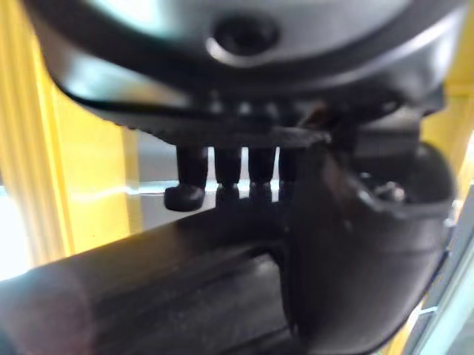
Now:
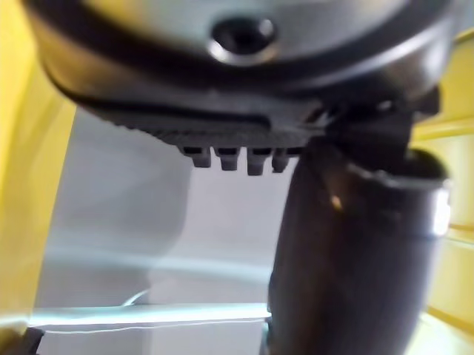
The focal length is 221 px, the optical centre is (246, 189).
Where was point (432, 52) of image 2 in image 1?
on the gripper
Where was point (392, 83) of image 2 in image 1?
on the gripper
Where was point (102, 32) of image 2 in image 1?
on the gripper
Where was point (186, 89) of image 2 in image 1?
on the gripper
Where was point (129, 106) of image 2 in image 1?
on the gripper
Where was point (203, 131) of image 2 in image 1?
on the gripper
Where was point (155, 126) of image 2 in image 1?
on the gripper
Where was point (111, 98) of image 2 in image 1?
on the gripper
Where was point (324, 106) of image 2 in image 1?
on the gripper
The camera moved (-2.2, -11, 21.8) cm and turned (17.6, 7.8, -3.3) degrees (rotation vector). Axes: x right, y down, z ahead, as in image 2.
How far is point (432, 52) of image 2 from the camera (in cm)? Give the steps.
In image 1: it moves with the camera, so can't triangulate
Depth: about 3.8 cm
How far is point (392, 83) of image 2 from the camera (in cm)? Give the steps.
In image 1: it moves with the camera, so can't triangulate
Depth: about 4.1 cm
